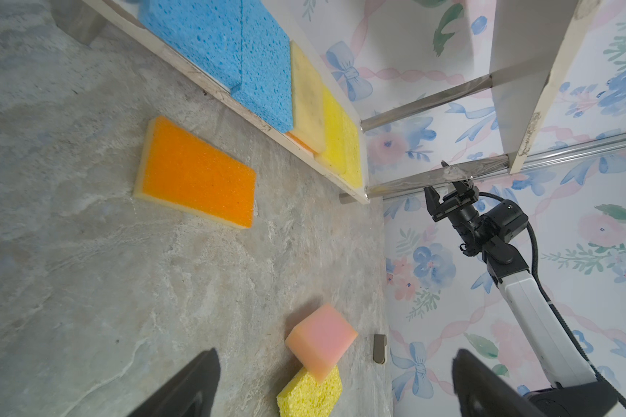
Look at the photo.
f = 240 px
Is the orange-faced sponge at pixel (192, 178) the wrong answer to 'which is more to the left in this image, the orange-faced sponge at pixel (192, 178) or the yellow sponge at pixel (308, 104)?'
no
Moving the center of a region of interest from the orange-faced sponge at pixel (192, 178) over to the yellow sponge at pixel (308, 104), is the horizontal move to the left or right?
right
